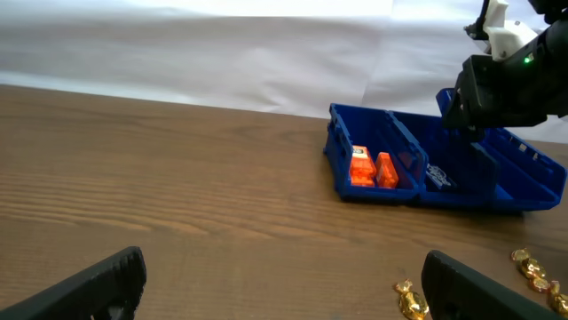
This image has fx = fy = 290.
Left or right of the claw is the tray at column 372, row 192?
Right for the tray at column 372, row 192.
What is the depth value of the tray at column 372, row 192? (Unit: centimetres) Roughly is fine.
The camera is 38 centimeters from the tray at column 372, row 192.
